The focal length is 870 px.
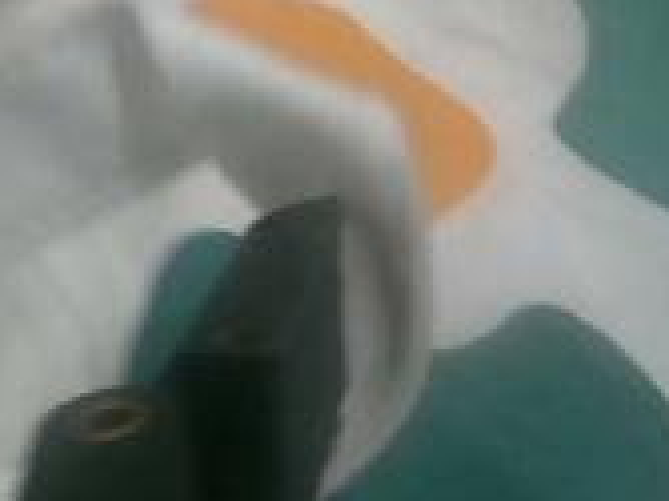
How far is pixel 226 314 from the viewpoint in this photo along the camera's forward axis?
0.263 feet

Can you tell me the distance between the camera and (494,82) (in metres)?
0.239

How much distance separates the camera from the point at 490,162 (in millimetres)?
215

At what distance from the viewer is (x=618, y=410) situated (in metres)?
0.161

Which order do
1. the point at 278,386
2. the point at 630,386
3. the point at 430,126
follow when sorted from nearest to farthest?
the point at 278,386 → the point at 630,386 → the point at 430,126

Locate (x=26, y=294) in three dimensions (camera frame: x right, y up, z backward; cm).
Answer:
(-6.0, -0.9, -18.3)

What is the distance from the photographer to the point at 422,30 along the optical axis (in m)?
0.250

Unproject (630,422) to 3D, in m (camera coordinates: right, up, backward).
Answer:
(0.056, -0.033, -0.161)

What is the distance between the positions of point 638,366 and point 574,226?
0.125 feet

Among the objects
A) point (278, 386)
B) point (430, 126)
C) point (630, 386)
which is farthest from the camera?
point (430, 126)

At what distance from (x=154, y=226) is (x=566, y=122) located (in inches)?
4.37

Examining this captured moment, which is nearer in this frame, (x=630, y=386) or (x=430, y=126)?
(x=630, y=386)

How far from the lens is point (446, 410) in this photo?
0.152 m

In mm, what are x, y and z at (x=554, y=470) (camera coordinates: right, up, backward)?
(37, -37, -145)

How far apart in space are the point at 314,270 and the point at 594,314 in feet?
0.362

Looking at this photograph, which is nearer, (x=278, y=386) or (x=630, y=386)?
(x=278, y=386)

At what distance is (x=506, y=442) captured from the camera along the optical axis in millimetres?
148

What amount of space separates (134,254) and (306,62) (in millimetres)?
77

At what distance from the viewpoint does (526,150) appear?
0.721 feet

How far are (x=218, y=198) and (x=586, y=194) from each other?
88mm

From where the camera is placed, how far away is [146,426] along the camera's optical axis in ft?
0.232

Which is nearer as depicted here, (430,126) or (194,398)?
(194,398)

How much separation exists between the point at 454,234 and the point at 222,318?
0.393 ft
